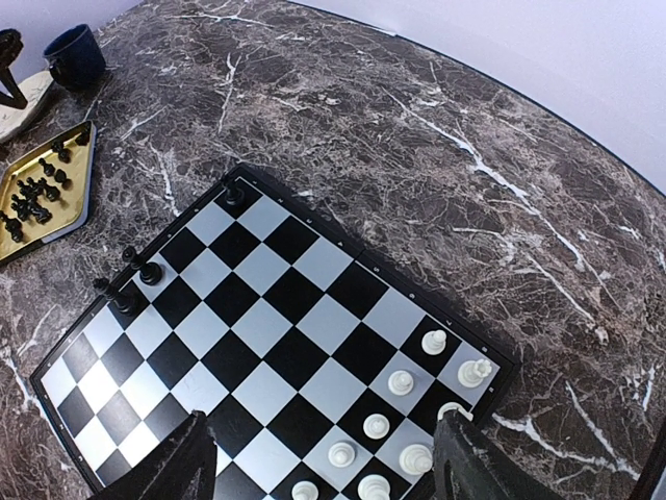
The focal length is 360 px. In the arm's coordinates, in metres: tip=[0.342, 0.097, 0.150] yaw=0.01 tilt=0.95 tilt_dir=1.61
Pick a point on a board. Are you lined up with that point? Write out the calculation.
Board: at (274, 328)
Spot straight below the gripper: (336, 431)
Offset right in the image ≈ -0.041 m
Offset up in the image ≈ 0.068 m
Image right, in the arm's axes = (cos(yaw), sin(yaw)) = (cos(0.01), sin(0.01)) = (1.000, 0.010)
Image up, in the arm's axes = (-sin(yaw), cos(yaw)) = (-0.010, 1.000)
Move = offset right × image right + offset up × image up = -0.041 × (1.000, 0.010) + 0.068 × (-0.010, 1.000) = (-0.042, 0.068) m
Target = tip + move = (0.342, 0.097) + (-0.042, 0.068) = (0.300, 0.165) m
Length of the move = √((-0.042)² + 0.068²) = 0.080 m
Lined up (within 0.02 m)? 0.080 ≥ 0.02, so no
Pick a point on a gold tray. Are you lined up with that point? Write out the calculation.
Gold tray: at (70, 208)
Spot straight below the gripper: (336, 431)
Offset right in the image ≈ -0.291 m
Offset up in the image ≈ 0.201 m
Image right, in the arm's axes = (cos(yaw), sin(yaw)) = (cos(0.01), sin(0.01)) = (1.000, 0.010)
Image up, in the arm's axes = (-sin(yaw), cos(yaw)) = (-0.010, 1.000)
Move = offset right × image right + offset up × image up = -0.291 × (1.000, 0.010) + 0.201 × (-0.010, 1.000) = (-0.293, 0.198) m
Target = tip + move = (0.342, 0.097) + (-0.293, 0.198) = (0.049, 0.295) m
Length of the move = √((-0.293)² + 0.198²) = 0.354 m
Lined up (within 0.02 m)? 0.354 ≥ 0.02, so no
